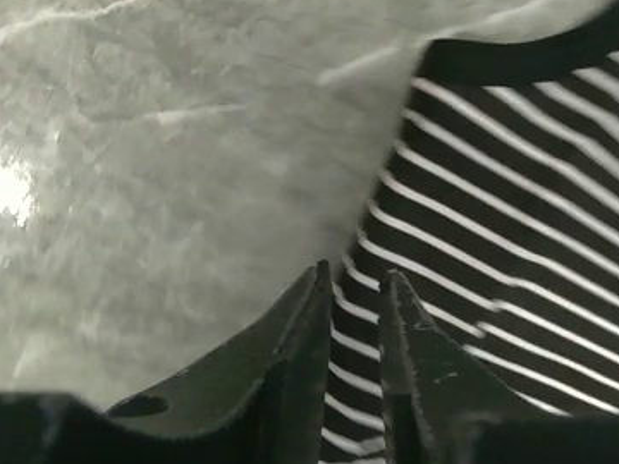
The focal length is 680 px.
What distance is point (167,397) from the camera at? In mm, please.
81

Depth of point (337,212) from the viewer? In mm, please.
199

Give me the depth of point (129,74). In mm, please.
175

which of point (379,88) and point (343,420) does the camera see from farther away
point (343,420)

